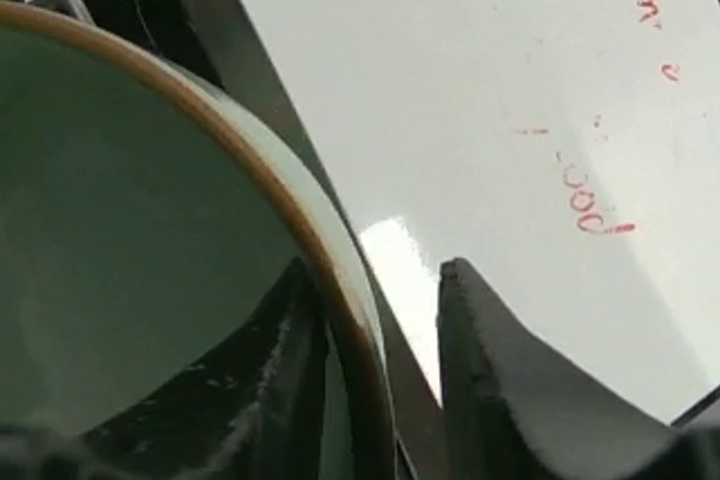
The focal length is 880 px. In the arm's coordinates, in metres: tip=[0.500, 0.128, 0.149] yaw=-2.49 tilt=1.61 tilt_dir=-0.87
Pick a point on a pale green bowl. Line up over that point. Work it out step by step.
Pale green bowl: pixel (3, 218)
Where the gripper would land: (161, 370)
Gap right in the image ~ -0.036 m
Gap up in the image ~ 0.020 m
Image right, in the arm's axes = (cos(yaw), sin(yaw)) = (cos(-2.49), sin(-2.49)) = (-0.795, -0.606)
Image up, in the arm's axes = (-sin(yaw), cos(yaw)) = (0.606, -0.795)
Move = gap right * image right + gap up * image up = -0.036 * (-0.795, -0.606) + 0.020 * (0.606, -0.795) = (0.041, 0.006) m
Goal = tip + move = (0.500, 0.128) + (0.041, 0.006) = (0.541, 0.134) m
Length of the move = sqrt(0.041**2 + 0.006**2) = 0.041 m
Lined up already (within 0.02 m)? 0.041 >= 0.02, so no
